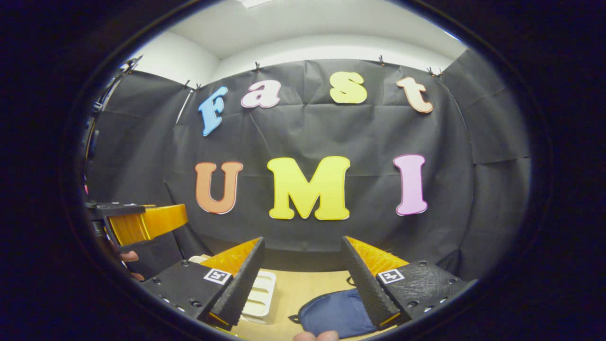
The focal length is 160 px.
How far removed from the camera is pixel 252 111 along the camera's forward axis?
74.9 centimetres

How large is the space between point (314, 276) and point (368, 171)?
642 mm

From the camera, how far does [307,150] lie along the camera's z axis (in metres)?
0.67

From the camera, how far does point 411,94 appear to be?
575 mm

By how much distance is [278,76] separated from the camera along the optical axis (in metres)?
0.75

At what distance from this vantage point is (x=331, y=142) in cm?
66.2

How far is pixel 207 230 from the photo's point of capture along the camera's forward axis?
2.423 ft

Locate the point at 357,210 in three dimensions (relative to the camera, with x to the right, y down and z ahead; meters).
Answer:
(0.247, 0.125, 0.625)

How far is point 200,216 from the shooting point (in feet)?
2.48

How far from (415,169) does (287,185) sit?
1.997 ft

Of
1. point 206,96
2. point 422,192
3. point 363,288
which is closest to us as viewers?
point 363,288

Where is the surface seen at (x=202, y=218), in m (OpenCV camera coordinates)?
(-0.556, 0.215, 0.751)

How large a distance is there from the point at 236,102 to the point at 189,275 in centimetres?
102.7

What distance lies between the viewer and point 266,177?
710mm

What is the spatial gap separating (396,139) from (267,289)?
0.87 meters

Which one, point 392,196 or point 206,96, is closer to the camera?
point 392,196

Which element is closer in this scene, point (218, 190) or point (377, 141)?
point (377, 141)

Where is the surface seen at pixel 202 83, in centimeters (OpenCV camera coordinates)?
(-90.7, -106.9, 93.2)

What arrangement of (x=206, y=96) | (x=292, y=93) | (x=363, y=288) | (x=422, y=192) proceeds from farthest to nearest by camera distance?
(x=206, y=96) → (x=292, y=93) → (x=422, y=192) → (x=363, y=288)

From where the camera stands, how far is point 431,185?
0.56 metres

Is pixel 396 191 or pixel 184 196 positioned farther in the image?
pixel 184 196

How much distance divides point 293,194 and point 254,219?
23.2 cm

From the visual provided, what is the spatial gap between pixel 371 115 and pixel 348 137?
192 mm
